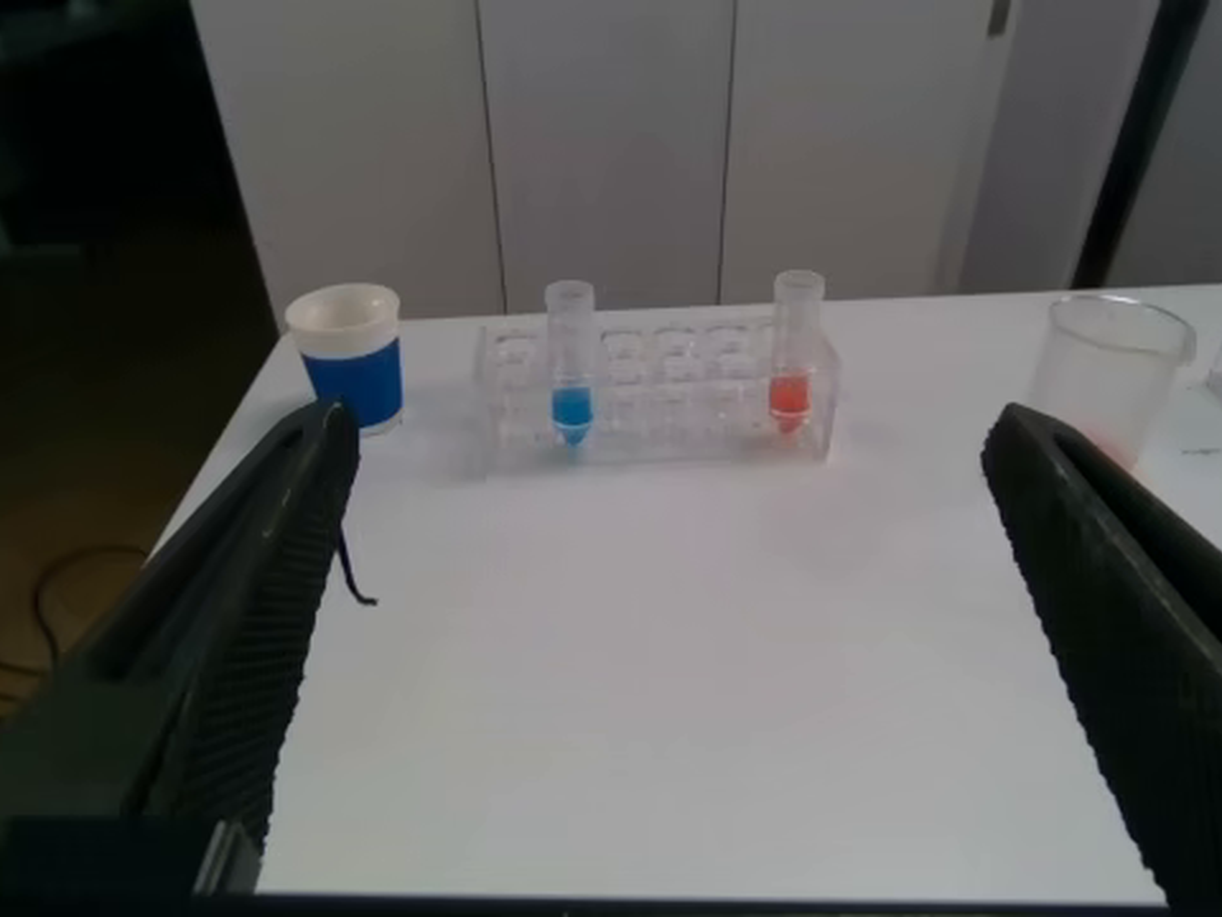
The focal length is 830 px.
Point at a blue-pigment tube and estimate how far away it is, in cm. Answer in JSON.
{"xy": [571, 301], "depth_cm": 52.7}
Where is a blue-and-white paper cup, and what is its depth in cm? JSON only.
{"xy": [339, 317], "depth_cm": 58.5}
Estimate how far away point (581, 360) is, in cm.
54.5
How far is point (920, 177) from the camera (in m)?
1.193
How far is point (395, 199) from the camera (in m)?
1.367
